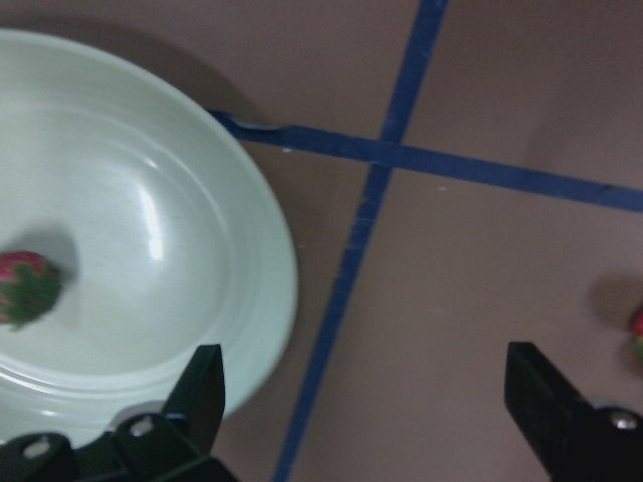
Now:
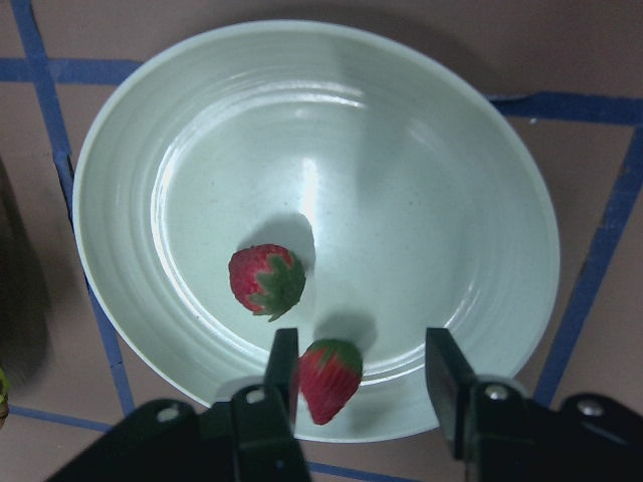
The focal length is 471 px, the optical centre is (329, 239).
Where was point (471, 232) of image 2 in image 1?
[232, 248]
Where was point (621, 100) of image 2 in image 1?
[355, 143]
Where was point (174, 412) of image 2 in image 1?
on the gripper
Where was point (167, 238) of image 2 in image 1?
out of view
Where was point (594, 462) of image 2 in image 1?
on the gripper
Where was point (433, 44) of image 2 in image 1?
[191, 71]
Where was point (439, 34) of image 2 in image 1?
[197, 63]
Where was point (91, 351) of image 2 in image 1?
out of view
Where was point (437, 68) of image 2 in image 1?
[181, 95]
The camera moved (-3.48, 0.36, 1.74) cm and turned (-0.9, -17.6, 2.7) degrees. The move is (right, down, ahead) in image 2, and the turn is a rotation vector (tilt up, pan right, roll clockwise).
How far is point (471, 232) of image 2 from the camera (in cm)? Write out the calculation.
In image 1: (232, 248)
Lens distortion: small
With the camera's turn undone = (232, 248) rotated by (0.9, 17.6, -2.7) degrees = (378, 242)
Parallax in x = 378 - 471 = -93 px
Pixels from centre = 378 - 329 = 49 px
Depth = (focal length * move right - pixels from centre * move ahead) / parallax = (471 * (-3.48) - 49 * 1.74) / (-93) = (-1639.08 - 85.26) / (-93) = -1724.34 / (-93) = 18.5 cm
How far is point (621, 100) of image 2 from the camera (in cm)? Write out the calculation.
In image 1: (355, 143)
Lens distortion: small
With the camera's turn undone = (355, 143) rotated by (0.9, 17.6, -2.7) degrees = (503, 124)
Parallax in x = 503 - 621 = -118 px
Pixels from centre = 503 - 329 = 174 px
Depth = (focal length * move right - pixels from centre * move ahead) / parallax = (471 * (-3.48) - 174 * 1.74) / (-118) = (-1639.08 - 302.76) / (-118) = -1941.84 / (-118) = 16.5 cm
